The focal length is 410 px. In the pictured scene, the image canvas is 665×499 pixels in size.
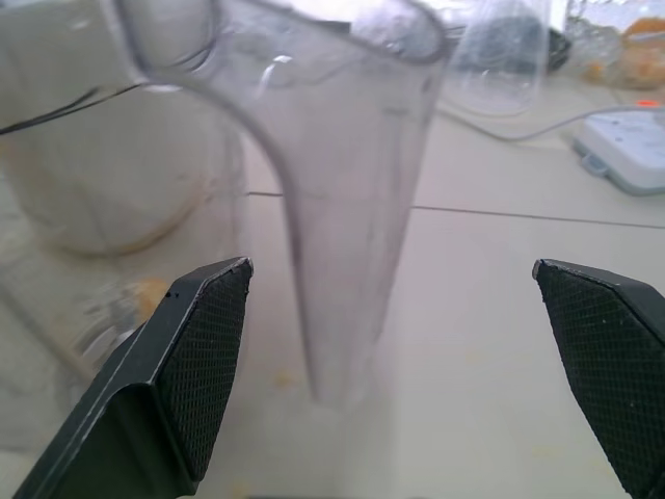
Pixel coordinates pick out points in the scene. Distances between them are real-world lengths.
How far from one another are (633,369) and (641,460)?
0.55 inches

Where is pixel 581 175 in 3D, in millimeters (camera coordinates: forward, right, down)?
(337, 209, -61)

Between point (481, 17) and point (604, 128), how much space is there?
15.5 cm

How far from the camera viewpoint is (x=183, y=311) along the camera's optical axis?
68mm

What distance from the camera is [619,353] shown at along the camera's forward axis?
0.231 ft

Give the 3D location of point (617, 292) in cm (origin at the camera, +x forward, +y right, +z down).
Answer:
(7.4, 5.2, 0.8)

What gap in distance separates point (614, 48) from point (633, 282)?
53.0 cm

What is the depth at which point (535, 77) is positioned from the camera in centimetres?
44.5

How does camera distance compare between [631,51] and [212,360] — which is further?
[631,51]

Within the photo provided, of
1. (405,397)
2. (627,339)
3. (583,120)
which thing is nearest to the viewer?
(627,339)

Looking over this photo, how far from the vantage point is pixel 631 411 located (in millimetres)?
67

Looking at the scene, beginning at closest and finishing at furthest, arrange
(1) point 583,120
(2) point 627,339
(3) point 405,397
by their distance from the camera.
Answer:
(2) point 627,339 → (3) point 405,397 → (1) point 583,120

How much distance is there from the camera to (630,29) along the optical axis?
0.475 metres

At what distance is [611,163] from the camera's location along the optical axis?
1.055 ft

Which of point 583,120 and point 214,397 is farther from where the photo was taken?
point 583,120

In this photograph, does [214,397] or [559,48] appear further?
[559,48]

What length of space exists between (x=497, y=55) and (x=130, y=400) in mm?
457

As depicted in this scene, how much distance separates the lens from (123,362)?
5.9 cm

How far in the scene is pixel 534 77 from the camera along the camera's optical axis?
1.452 ft

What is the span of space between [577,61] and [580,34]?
0.101ft

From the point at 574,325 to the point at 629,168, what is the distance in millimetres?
300

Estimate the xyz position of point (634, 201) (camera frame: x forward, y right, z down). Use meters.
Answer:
(0.314, 0.235, -0.037)

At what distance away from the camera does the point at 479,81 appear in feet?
1.396
